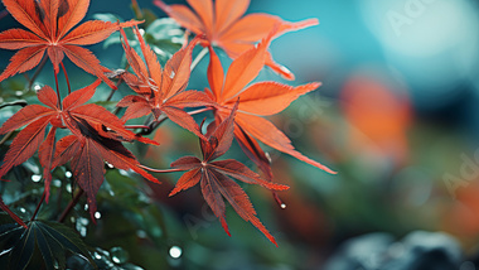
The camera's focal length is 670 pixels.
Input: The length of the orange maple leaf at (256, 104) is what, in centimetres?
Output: Looks like 6.7 centimeters.
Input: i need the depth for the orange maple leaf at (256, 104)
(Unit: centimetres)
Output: 25.9 centimeters, roughly.
